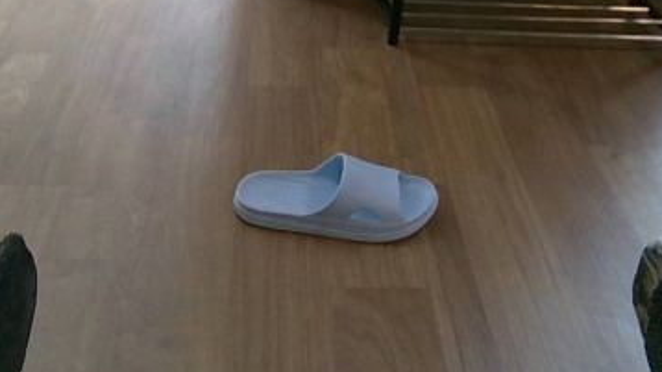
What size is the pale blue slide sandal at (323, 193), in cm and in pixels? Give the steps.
Real size: about 22.6 cm
Edge pixels: (241, 182), (435, 209)
Size in pixels = sqrt((435 - 241)^2 + (209 - 182)^2) = 196 px
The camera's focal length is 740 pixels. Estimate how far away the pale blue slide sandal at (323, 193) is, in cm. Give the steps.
Distance from the camera = focal length * real size / size in pixels = 740 * 22.6 / 196 = 85.3 cm
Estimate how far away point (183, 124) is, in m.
1.030
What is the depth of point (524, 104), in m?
1.084
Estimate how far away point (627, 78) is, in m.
1.157
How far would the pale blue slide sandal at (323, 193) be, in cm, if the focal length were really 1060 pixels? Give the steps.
Distance from the camera = focal length * real size / size in pixels = 1060 * 22.6 / 196 = 122.2 cm
